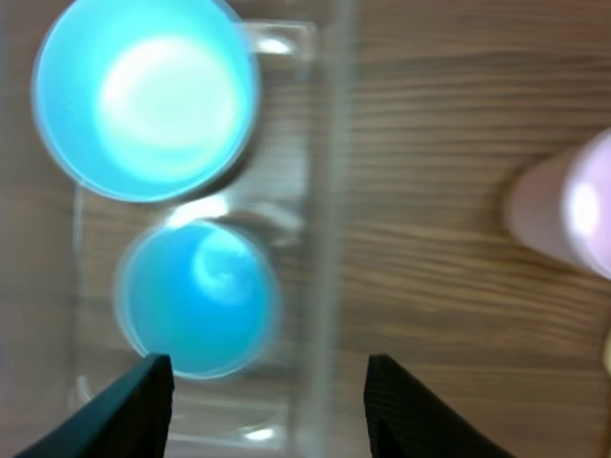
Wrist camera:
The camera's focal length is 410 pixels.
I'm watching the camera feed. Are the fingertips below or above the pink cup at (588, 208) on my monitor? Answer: In the picture, the fingertips are below the pink cup at (588, 208).
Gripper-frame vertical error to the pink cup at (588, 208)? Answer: Move 2.1 centimetres down.
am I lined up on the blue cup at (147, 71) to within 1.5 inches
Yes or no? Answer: No
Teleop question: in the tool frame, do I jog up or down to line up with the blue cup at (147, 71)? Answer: Go up.
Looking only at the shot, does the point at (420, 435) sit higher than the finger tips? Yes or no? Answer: No.
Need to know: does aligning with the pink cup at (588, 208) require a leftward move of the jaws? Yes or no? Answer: No
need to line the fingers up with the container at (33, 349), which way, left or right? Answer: Confirmed: left.
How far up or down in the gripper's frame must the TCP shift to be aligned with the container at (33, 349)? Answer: Shift 13.3 centimetres down.
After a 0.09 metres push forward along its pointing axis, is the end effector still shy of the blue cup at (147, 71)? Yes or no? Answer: Yes
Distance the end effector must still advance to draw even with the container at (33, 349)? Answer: Approximately 16.1 centimetres.
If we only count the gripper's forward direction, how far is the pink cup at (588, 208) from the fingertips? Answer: 16.0 centimetres more.
